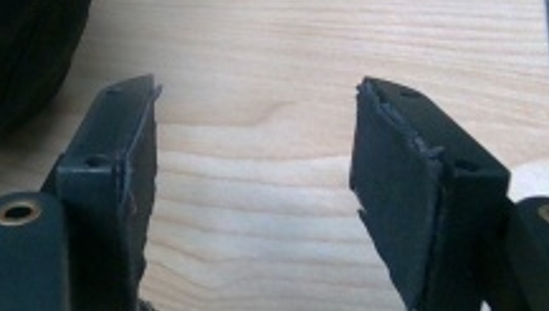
[request] please estimate depth for the spot at pixel x=342, y=29
[a] 23 cm [b] 15 cm
[reply] [a] 23 cm
[request] Which is the more distant of the spot at pixel x=317, y=102 and the spot at pixel x=355, y=297?
[a] the spot at pixel x=317, y=102 [b] the spot at pixel x=355, y=297
[reply] [a] the spot at pixel x=317, y=102
[request] Which is farther away in this picture, the spot at pixel x=408, y=231 or the spot at pixel x=208, y=39?
[a] the spot at pixel x=408, y=231 [b] the spot at pixel x=208, y=39
[reply] [b] the spot at pixel x=208, y=39
[request] What's the z-distance of the spot at pixel x=115, y=125 from the camera?
[a] 13 cm [b] 8 cm
[reply] [b] 8 cm
